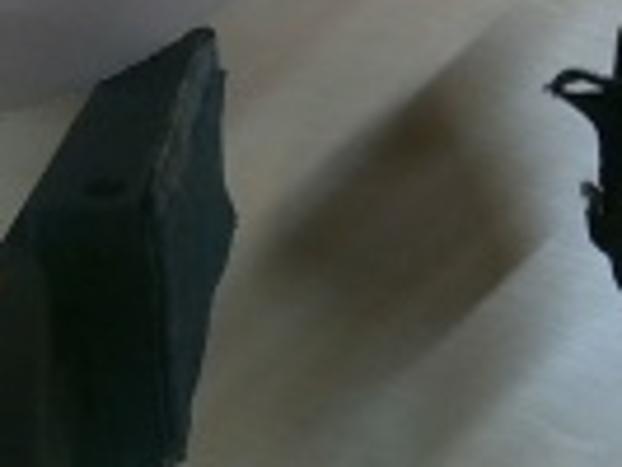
* **point (x=460, y=310) depth estimate:** 122 mm
* **point (x=325, y=161) depth estimate:** 120 mm
* **point (x=329, y=282) depth estimate:** 121 mm
* **point (x=7, y=165) depth estimate:** 118 mm
